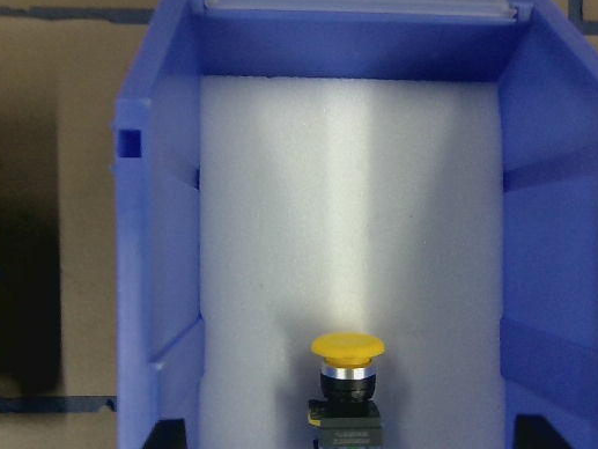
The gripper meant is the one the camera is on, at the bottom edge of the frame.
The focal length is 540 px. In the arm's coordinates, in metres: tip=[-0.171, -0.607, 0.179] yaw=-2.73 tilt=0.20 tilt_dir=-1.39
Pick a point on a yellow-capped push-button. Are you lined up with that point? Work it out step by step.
Yellow-capped push-button: pixel (347, 351)
Spot straight below the gripper: (321, 366)
Offset right in the image ~ 0.013 m
Offset up in the image ~ 0.009 m
Image right, in the arm's axes = (cos(yaw), sin(yaw)) = (cos(-2.73), sin(-2.73)) = (-0.916, -0.400)
Image up, in the arm's axes = (-sin(yaw), cos(yaw)) = (0.400, -0.916)
Move = offset right * image right + offset up * image up = 0.013 * (-0.916, -0.400) + 0.009 * (0.400, -0.916) = (-0.008, -0.013) m
Goal = tip + move = (-0.171, -0.607) + (-0.008, -0.013) = (-0.179, -0.620) m
Length of the move = sqrt((-0.008)**2 + (-0.013)**2) = 0.015 m
Lined up (within 0.02 m)? 0.015 < 0.02, so yes
